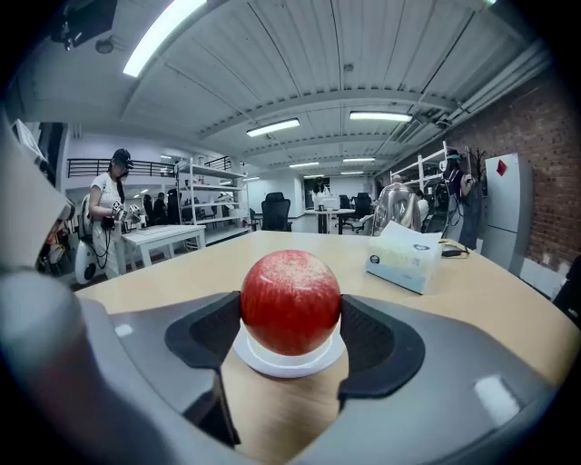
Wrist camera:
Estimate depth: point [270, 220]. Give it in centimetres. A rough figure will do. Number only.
222
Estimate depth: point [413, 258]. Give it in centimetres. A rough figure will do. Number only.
18
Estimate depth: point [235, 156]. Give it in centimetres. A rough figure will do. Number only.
415
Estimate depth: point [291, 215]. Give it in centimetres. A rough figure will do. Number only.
519
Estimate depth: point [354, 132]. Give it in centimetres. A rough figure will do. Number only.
309
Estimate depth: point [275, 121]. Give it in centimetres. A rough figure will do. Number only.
260
